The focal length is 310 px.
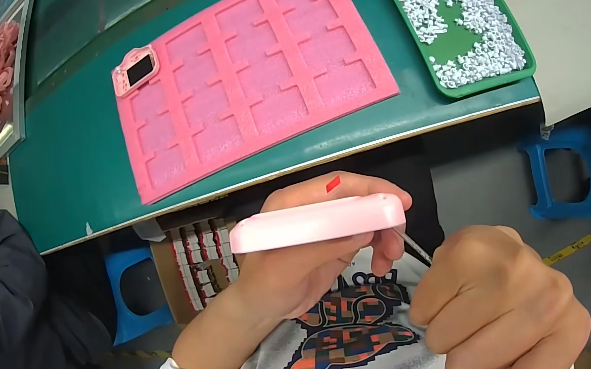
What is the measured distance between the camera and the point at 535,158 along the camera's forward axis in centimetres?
85.8

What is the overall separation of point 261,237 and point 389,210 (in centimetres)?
5.8

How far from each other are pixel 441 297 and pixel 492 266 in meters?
0.03

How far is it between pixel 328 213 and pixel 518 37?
39.1 centimetres

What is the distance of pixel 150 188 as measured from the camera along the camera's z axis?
0.39 m

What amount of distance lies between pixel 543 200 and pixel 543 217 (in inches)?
4.13

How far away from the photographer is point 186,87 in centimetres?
38.4

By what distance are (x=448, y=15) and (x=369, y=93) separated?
168 millimetres

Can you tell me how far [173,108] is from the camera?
387 millimetres

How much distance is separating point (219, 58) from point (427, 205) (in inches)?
17.84

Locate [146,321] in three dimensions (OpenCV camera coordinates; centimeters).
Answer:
(-54.0, 49.0, 92.2)

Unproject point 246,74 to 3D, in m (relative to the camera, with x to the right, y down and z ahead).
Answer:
(-0.063, -0.141, 0.368)

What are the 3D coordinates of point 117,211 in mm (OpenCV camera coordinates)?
(-289, 43, 433)

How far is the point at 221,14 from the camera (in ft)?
1.23

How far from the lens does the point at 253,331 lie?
0.787ft

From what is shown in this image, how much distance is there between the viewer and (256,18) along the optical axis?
363mm

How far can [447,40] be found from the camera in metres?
0.33

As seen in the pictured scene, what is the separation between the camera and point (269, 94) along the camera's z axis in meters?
0.36
